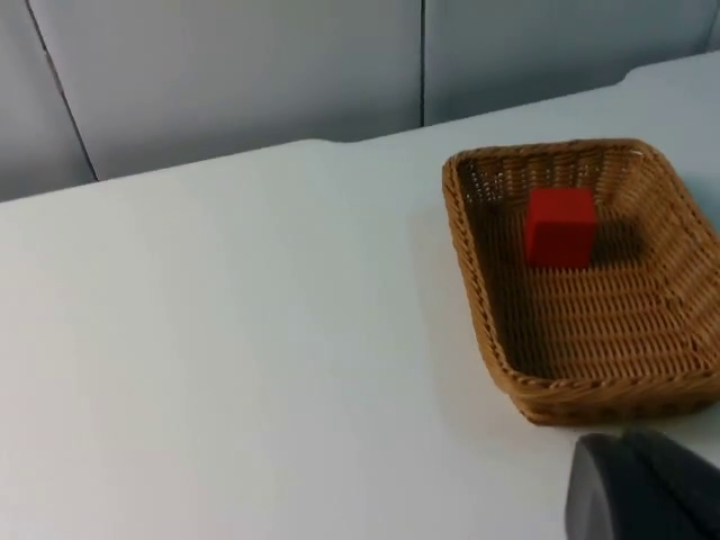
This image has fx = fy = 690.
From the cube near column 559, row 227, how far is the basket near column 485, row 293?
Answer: Around 11.0cm.
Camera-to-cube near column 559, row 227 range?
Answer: 58.1cm from the camera.
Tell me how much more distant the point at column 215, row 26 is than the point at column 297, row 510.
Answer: Depth difference is 27.0cm.
